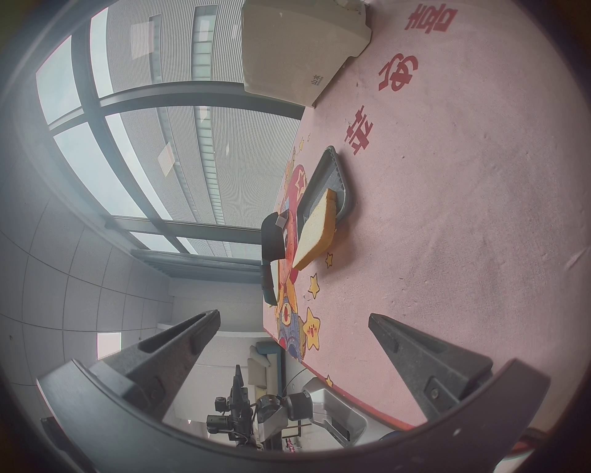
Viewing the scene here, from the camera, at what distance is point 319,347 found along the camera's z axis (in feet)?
0.617

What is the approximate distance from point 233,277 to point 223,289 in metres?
0.900

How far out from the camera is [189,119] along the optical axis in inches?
25.20

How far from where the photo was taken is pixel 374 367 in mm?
95

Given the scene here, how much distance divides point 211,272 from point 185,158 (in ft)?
7.010

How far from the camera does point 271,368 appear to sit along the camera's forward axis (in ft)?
9.332

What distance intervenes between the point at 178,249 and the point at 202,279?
1360mm

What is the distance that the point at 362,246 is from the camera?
5.44 inches

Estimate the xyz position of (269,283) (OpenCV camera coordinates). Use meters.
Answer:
(-0.065, 0.118, 0.392)

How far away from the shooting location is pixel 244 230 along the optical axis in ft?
5.924

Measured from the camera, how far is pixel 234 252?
2203 millimetres

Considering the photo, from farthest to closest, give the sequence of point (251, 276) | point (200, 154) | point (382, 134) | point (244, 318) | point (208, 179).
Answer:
point (244, 318) → point (251, 276) → point (208, 179) → point (200, 154) → point (382, 134)

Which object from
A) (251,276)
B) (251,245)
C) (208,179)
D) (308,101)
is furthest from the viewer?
(251,276)

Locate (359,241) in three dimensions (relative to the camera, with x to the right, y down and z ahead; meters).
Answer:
(0.059, 0.005, 0.143)

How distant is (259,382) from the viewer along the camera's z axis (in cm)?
271.5

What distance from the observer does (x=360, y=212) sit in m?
0.144

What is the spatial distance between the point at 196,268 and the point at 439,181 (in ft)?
9.208

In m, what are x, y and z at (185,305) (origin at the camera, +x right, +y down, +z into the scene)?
(-2.498, 1.553, 3.047)

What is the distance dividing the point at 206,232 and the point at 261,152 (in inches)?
47.45

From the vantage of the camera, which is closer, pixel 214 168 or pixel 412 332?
pixel 412 332

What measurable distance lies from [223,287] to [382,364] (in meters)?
3.836

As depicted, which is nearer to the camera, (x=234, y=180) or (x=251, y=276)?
(x=234, y=180)

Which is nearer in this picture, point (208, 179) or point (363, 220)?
point (363, 220)
